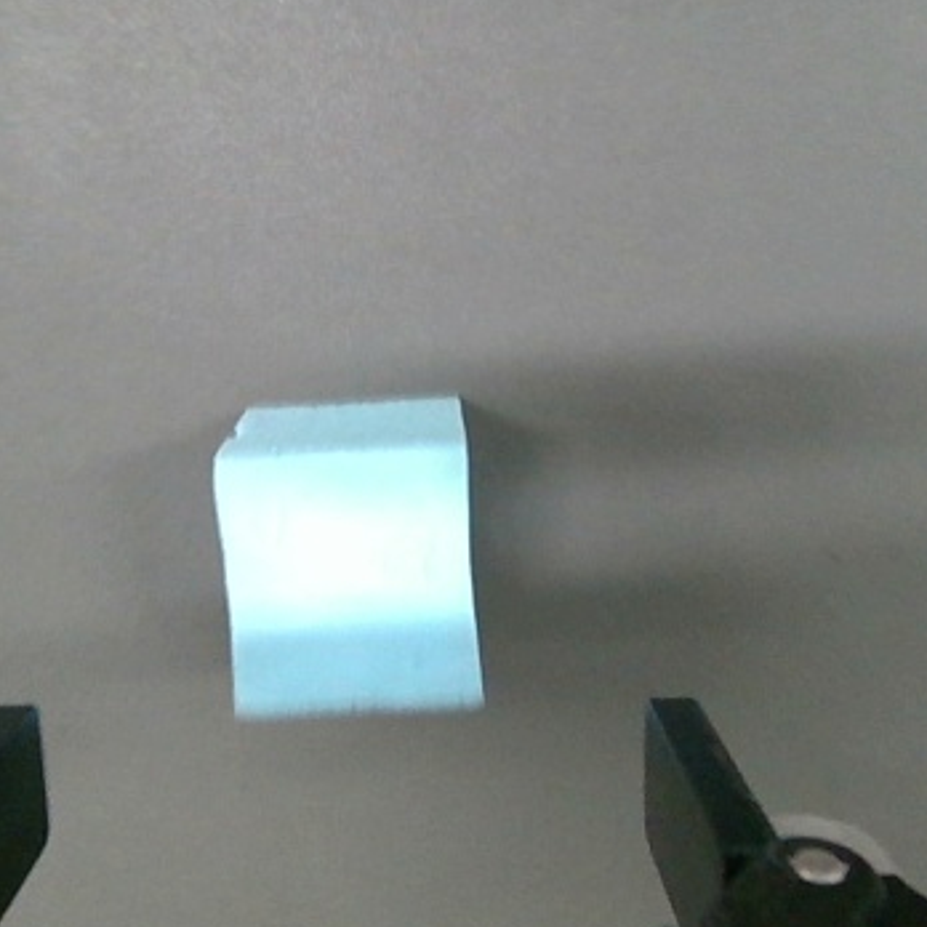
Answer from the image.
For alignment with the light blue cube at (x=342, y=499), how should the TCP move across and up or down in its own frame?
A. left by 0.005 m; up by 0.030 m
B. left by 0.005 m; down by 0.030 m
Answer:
A.
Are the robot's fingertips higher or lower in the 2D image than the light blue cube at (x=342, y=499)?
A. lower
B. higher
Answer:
A.
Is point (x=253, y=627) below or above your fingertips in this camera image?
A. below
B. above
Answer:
B.
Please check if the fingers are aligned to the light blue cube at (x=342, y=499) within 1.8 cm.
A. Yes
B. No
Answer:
B.
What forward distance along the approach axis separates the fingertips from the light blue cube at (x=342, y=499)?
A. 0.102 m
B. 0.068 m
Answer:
B.
